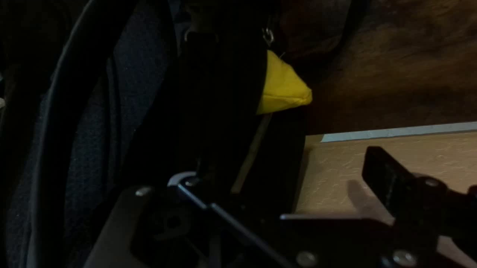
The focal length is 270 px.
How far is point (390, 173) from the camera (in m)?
0.133
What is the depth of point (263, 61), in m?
0.200
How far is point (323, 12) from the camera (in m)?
0.264
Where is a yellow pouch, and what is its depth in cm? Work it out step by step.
Location: (287, 92)
Edge pixels: (265, 82), (311, 90)
Size in the image = √((311 − 265)² + (90 − 82)²) = 47 px
Physical size ≈ 3.4 cm
Distance = focal length × physical size / size in the image = 270 × 3.4 / 47 = 19.5 cm
